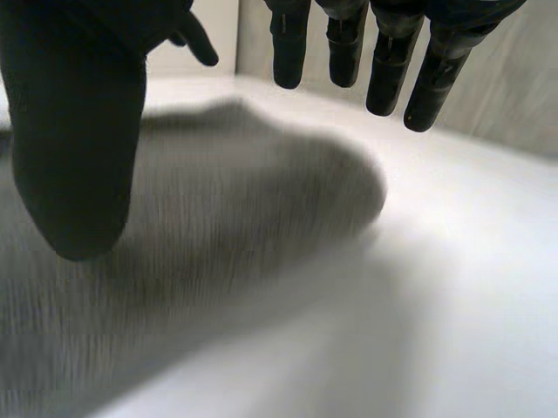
> How far away from the viewer does pixel (x=387, y=174) sit? In m, please.
0.363 m
> Say how far pixel (x=378, y=150) is from pixel (x=547, y=138). In m, please.
0.274 m
> Determine the additional camera distance of pixel (x=445, y=129) over pixel (x=547, y=138). In m, please.
0.089 m
> depth check: pixel (x=316, y=26) beyond pixel (x=378, y=150)? Yes or no?
yes
> how far away is pixel (x=316, y=26) from pixel (x=444, y=105)
In m, please.
0.308 m
> Pixel (x=554, y=96) nearer to the lens than pixel (x=444, y=105)? Yes or no?
yes
